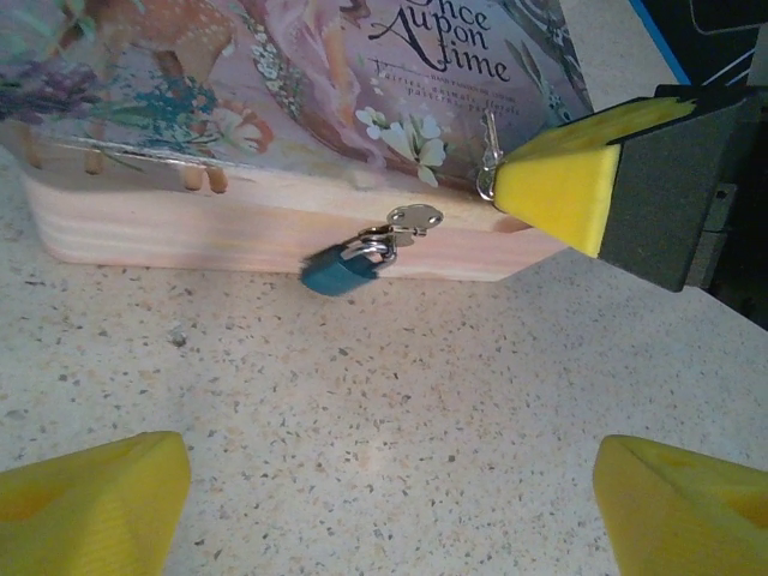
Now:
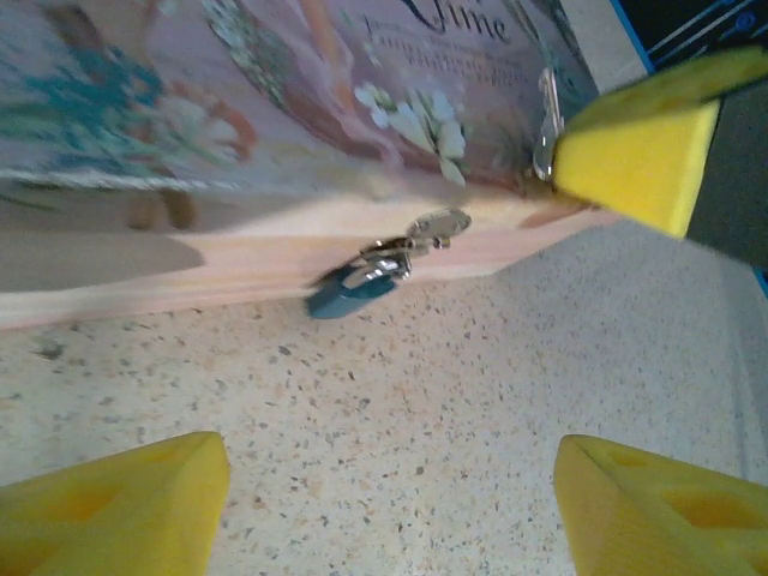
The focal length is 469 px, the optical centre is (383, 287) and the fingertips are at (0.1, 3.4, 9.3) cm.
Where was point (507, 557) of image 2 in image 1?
[528, 542]
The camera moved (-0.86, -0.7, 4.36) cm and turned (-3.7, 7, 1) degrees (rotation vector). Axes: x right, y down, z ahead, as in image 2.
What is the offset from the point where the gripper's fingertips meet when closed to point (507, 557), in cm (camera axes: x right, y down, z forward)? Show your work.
In image 1: (528, 542)
Lens distortion: small
Without the rotation = (528, 542) rotated by (3.7, -7, -1) degrees = (468, 495)
Shift in y = 495 - 557 = -62 px
Pixels from centre = 495 - 287 = 208 px
Depth = (focal length * move down - pixels from centre * move ahead) / shift = (469 * (-0.7) - 208 * 4.36) / (-62) = (-328.3 - 906.88) / (-62) = -1235.18 / (-62) = 19.9 cm
Right of the camera ≈ 5.3 cm
Down from the camera ≈ 11.6 cm
From the fingertips = (right, down, depth) - fingertips = (5.3, 11.6, 19.9) - (0.1, 3.4, 9.3) = (5.2, 8.2, 10.6) cm
Between the fingers? no
